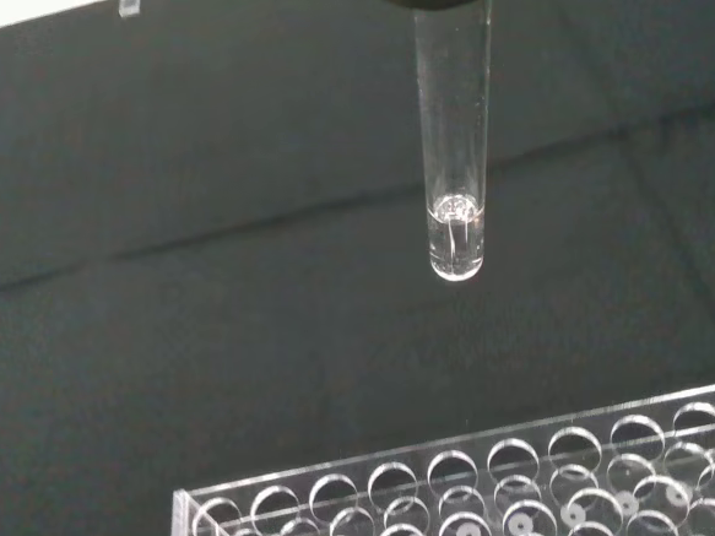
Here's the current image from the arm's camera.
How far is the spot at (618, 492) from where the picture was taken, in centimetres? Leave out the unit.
34.0
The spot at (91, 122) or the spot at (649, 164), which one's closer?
spot at (649, 164)
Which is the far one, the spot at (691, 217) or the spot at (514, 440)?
spot at (691, 217)
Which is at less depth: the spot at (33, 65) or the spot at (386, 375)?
spot at (386, 375)
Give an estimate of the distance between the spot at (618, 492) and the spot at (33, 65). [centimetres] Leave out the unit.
61.2
